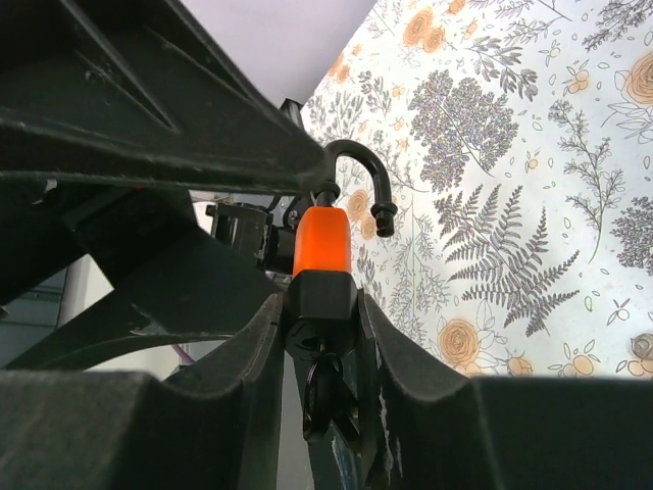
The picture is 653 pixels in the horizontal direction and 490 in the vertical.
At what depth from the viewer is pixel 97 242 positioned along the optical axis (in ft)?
0.53

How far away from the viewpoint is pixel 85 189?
15.7 centimetres

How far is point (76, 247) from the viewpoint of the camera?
0.553 ft

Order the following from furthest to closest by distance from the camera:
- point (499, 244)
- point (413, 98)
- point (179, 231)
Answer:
point (413, 98) > point (499, 244) > point (179, 231)

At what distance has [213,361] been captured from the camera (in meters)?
0.08

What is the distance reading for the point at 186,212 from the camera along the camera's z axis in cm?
19.0

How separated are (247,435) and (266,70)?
68.0cm

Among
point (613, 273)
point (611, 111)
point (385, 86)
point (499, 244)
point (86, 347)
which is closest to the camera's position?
point (86, 347)

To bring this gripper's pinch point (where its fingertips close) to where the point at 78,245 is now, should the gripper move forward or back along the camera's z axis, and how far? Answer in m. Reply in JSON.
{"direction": "forward", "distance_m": 0.019}

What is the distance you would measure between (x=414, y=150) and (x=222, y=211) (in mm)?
225

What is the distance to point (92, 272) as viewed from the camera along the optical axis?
2.46 metres

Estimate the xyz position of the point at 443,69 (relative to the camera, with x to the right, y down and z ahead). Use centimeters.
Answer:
(12.3, -19.0, 42.2)

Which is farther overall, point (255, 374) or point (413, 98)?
point (413, 98)

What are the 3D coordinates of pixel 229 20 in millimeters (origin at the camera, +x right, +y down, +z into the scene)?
(-143, -333, 580)

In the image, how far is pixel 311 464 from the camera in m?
0.47

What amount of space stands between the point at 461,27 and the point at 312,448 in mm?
494

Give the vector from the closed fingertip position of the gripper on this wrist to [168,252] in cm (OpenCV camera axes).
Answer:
(-7.4, -1.8, 4.2)

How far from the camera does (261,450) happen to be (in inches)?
3.07

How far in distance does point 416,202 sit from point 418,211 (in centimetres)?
1.1

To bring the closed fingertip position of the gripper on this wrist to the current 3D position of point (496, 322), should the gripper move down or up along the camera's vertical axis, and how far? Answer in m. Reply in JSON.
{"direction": "down", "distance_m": 0.039}

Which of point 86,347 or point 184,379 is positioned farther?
point 86,347

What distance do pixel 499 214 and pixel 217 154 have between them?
11.71 inches

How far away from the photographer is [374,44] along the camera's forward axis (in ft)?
1.75

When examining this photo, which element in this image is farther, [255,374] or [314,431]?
[314,431]

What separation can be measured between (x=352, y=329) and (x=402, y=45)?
0.47 metres

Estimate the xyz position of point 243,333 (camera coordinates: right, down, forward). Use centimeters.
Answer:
(-2.1, 2.1, 10.2)

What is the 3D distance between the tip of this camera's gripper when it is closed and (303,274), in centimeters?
3.3
